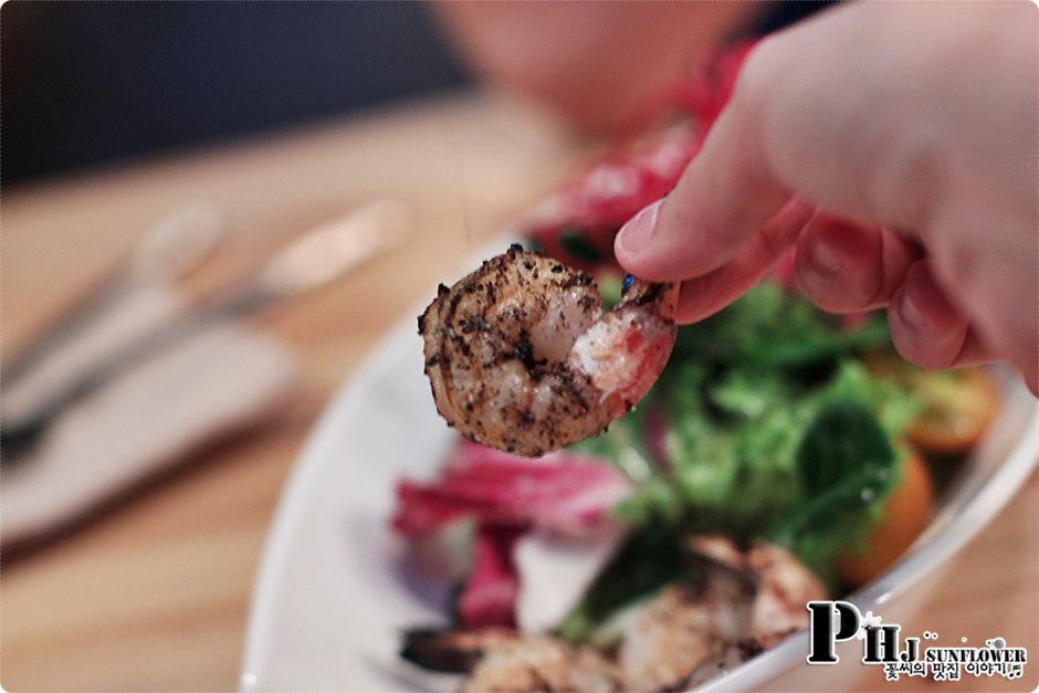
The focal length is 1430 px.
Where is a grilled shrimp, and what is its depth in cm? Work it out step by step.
Pixel: (541, 352)
Endpoints: (426, 363), (673, 340)
Span in pixels = sqrt((673 - 426)**2 + (363 - 340)**2) = 248 px
Real span ~ 4.6 cm
Distance = focal length * real span / span in pixels = 1430 * 4.6 / 248 = 26.5 cm
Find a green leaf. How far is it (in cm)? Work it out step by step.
Pixel: (627, 579)
Endpoints: (563, 638), (678, 534)
Span in pixels = sqrt((678 - 563)**2 + (638 - 534)**2) = 155 px
Real span ~ 3.9 cm
Distance = focal length * real span / span in pixels = 1430 * 3.9 / 155 = 36.0 cm
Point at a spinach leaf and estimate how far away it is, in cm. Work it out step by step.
Pixel: (838, 484)
Endpoints: (811, 566), (862, 405)
Span in pixels = sqrt((862 - 811)**2 + (566 - 405)**2) = 169 px
Real span ~ 4.0 cm
Distance = focal length * real span / span in pixels = 1430 * 4.0 / 169 = 33.8 cm
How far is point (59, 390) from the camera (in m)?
0.46
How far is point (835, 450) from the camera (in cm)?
34.2
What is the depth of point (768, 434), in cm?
36.2
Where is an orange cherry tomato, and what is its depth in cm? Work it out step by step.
Pixel: (893, 525)
Endpoints: (852, 585), (929, 472)
Span in pixels = sqrt((929 - 852)**2 + (585 - 472)**2) = 137 px
Real span ~ 3.3 cm
Distance = focal length * real span / span in pixels = 1430 * 3.3 / 137 = 34.4 cm
